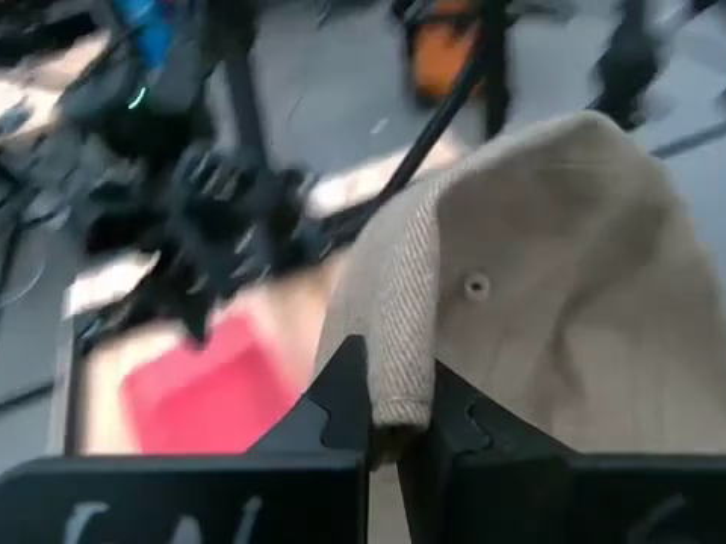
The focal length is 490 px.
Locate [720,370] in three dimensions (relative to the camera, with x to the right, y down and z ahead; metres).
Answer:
(0.121, 0.034, 0.171)

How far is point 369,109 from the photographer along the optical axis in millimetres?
2806

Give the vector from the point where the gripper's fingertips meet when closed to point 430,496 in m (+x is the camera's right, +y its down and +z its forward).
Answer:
(0.006, 0.013, -0.038)

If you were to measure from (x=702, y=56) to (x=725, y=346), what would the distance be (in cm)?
295.9

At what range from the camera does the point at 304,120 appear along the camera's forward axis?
9.434 feet

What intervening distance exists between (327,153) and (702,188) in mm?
1646

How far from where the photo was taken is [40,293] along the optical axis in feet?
7.315

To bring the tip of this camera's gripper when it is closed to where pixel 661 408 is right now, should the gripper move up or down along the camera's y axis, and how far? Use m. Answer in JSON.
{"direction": "down", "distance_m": 0.027}

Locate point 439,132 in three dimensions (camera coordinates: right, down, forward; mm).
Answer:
(110, -204, 723)

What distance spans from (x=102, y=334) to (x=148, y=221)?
18.54 inches

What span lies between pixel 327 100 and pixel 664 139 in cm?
178.2

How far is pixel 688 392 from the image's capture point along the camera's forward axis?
0.174 metres

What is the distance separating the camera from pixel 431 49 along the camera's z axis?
2455 millimetres

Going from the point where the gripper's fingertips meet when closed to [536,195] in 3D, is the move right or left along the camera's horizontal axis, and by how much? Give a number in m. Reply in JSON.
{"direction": "right", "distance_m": 0.047}

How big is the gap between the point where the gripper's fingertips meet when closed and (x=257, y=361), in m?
0.603

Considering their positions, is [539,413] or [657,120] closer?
[539,413]

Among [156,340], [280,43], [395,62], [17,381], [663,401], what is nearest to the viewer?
[663,401]

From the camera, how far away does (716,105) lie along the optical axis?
2.193 meters

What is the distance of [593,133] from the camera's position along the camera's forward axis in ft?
0.467

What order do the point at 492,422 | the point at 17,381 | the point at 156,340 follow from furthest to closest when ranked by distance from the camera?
1. the point at 17,381
2. the point at 156,340
3. the point at 492,422

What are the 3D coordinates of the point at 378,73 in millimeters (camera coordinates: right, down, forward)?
(95, -1246, 3084)

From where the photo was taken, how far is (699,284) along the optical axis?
6.44 inches

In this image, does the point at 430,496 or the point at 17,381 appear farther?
the point at 17,381

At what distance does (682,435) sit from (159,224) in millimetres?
356

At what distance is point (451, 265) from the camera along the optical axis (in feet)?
0.476

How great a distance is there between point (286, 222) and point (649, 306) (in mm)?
592

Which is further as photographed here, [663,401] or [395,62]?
[395,62]
